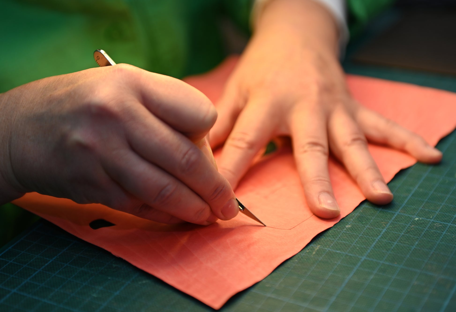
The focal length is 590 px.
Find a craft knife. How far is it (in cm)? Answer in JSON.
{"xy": [108, 62], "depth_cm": 31.1}
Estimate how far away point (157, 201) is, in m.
0.30
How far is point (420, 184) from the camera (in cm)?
35.8
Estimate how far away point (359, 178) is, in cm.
35.7
